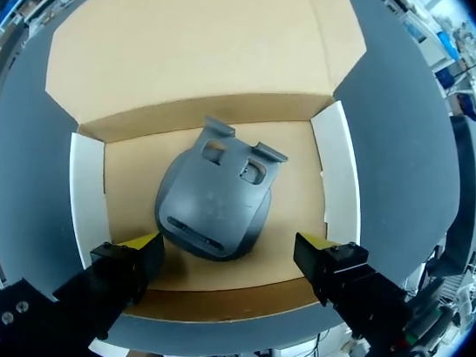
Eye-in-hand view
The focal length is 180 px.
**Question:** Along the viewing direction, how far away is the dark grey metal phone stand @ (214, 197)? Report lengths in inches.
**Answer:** 5.1 inches

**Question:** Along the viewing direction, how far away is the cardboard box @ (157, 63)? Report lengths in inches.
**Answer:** 3.8 inches

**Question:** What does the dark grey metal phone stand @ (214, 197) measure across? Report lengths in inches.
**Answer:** 3.3 inches

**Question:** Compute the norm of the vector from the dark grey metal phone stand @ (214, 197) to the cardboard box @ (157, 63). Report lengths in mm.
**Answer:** 100 millimeters

